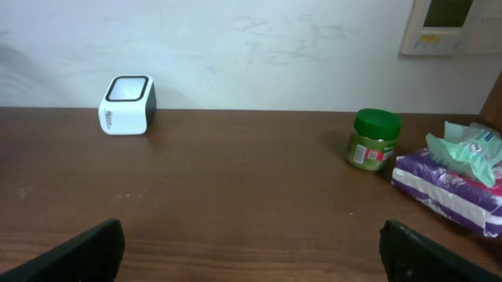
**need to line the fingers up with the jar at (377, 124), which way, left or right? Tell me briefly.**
The jar at (377, 124) is positioned to the gripper's right.

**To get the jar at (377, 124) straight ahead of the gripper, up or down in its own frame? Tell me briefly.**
Shift down.

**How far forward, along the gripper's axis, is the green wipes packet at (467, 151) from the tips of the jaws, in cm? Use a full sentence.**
The approach-axis offset between the TCP and the green wipes packet at (467, 151) is 19.5cm.

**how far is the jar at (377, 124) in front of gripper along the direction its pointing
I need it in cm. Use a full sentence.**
The along-axis distance from the fingertips to the jar at (377, 124) works out to 28.0cm.

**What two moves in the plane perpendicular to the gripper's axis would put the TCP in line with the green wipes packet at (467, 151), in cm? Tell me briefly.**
Move 25.8cm to the right and 6.5cm down.

